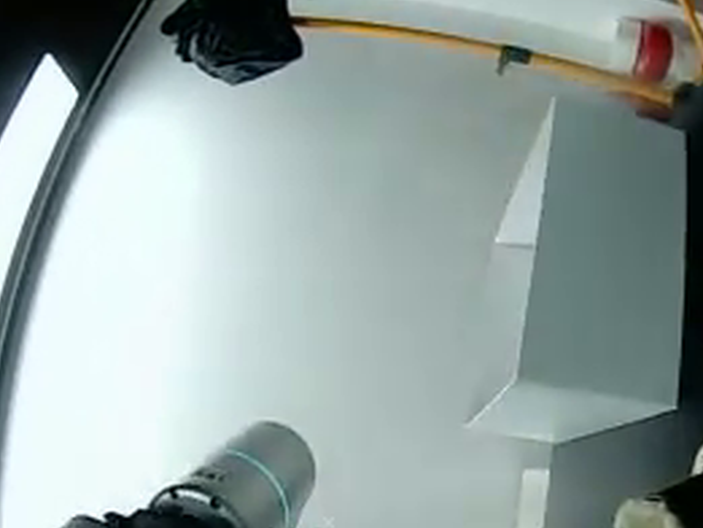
[request] Between the spot at pixel 408,176 and the spot at pixel 647,459, which is nearer the lens?
[reply] the spot at pixel 647,459
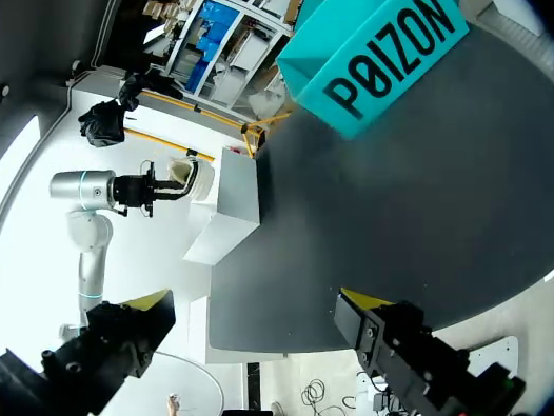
[request] Between the spot at pixel 314,173 and the spot at pixel 75,279, which is nearer the lens?
[reply] the spot at pixel 314,173
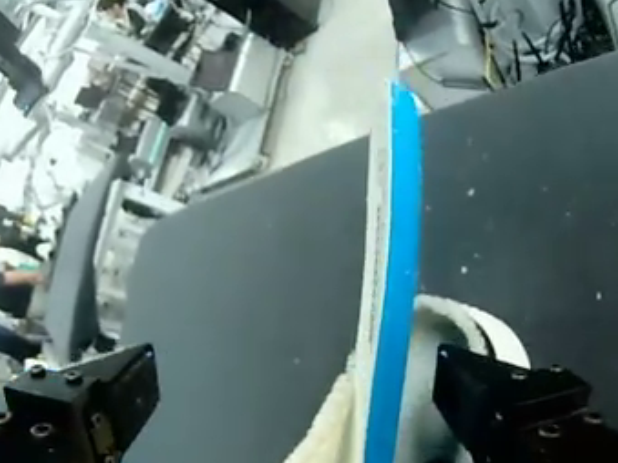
[request] Between the spot at pixel 412,385 and the spot at pixel 494,84, which is nearer the lens?
[reply] the spot at pixel 412,385
